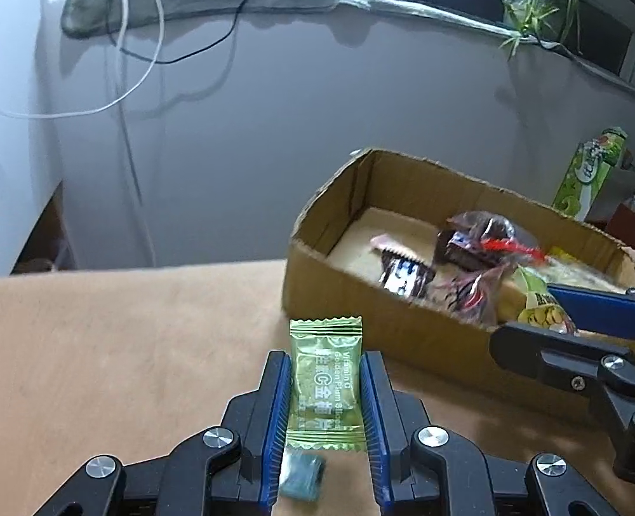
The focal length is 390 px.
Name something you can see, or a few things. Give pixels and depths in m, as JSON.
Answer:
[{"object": "tan cloth", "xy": [47, 379], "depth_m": 0.184}, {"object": "green candy sachet", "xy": [324, 387], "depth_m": 0.115}, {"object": "teal wrapped sweet", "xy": [301, 476], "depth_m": 0.169}, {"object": "cardboard box", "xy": [395, 328], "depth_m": 0.210}, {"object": "green carton", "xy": [586, 171], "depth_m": 0.759}]

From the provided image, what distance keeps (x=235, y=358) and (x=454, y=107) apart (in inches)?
24.84

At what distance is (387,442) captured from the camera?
3.10 inches

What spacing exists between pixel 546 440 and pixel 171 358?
0.239 meters

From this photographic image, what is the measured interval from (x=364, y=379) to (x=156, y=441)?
0.131 m

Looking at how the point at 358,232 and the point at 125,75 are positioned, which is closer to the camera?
the point at 358,232

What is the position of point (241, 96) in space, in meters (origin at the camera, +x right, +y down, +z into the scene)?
(-0.122, -0.257, 0.579)

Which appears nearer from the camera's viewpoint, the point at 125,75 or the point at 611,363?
the point at 611,363

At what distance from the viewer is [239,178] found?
2.193 ft

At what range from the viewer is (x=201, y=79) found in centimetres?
54.7

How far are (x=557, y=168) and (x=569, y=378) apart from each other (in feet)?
2.971

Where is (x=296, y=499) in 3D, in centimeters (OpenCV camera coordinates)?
(-1.1, 11.7, 16.3)

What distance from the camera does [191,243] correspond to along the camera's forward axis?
732mm

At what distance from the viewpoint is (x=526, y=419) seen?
0.209m

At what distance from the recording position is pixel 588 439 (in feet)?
0.643

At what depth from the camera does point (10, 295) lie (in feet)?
0.732

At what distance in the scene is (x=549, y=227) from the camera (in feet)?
0.987

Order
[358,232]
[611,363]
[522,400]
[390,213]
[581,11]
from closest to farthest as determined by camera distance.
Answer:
[611,363], [522,400], [358,232], [390,213], [581,11]
